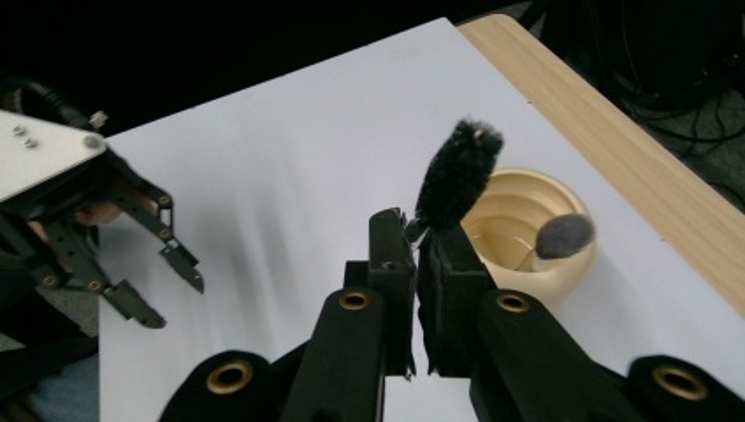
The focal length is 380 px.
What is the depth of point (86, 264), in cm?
23.2
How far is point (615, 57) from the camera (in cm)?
130.0
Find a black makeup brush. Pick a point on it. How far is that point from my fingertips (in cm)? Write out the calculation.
Where the fingertips would meet: at (402, 233), depth ≈ 11.2 cm
Black makeup brush: at (564, 236), depth ≈ 18.8 cm
Forward = object depth - fingertip depth = 18.8 - 11.2 = 7.6 cm
Right of the fingertips ≈ 8.7 cm
Down from the fingertips ≈ 0.6 cm
Total distance = √(forward² + right² + down²) = √(7.6² + 8.7² + 0.6²) = 11.6 cm
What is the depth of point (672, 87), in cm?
121.4
